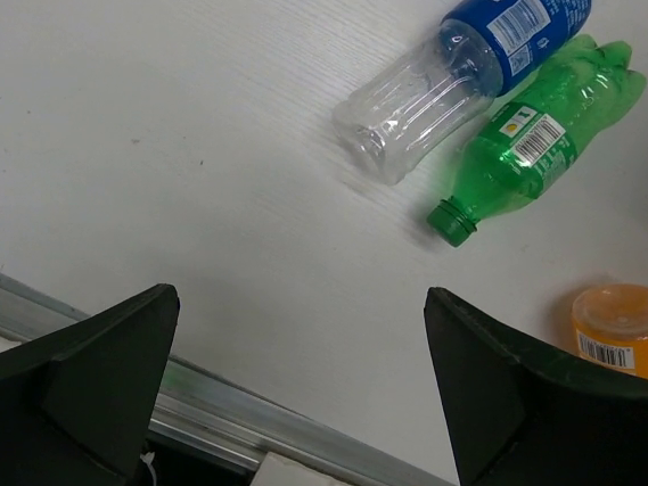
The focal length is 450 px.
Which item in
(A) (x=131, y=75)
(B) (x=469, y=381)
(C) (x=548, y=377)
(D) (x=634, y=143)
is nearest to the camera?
(C) (x=548, y=377)

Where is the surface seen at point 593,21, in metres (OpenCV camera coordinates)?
(0.195, -0.160, 0.324)

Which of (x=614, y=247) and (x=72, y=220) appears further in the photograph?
(x=614, y=247)

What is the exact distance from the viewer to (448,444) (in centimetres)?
37.4

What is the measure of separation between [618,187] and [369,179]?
0.641 ft

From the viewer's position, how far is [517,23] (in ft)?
0.851

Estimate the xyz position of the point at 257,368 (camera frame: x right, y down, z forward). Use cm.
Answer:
(-5.2, 9.8, 34.9)

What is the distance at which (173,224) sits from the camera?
325 millimetres

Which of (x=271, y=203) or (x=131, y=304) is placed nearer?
(x=131, y=304)

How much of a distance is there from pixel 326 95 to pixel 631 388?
285 millimetres

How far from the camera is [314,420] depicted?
1.184 feet

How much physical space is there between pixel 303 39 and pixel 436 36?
0.308 ft

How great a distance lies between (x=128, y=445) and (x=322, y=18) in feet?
0.953

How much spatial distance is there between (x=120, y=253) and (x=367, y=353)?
0.203 metres

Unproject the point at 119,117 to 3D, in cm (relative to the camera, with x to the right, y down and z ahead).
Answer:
(-14.4, -8.8, 30.9)

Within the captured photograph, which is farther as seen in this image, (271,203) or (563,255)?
(563,255)

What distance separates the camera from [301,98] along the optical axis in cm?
31.7

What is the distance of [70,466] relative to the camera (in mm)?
85

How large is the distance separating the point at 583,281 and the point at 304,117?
0.255 meters

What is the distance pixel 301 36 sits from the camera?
0.310 m

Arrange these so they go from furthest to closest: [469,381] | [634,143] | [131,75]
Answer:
[634,143]
[131,75]
[469,381]

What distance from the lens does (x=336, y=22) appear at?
12.21 inches

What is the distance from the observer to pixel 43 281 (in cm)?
32.4
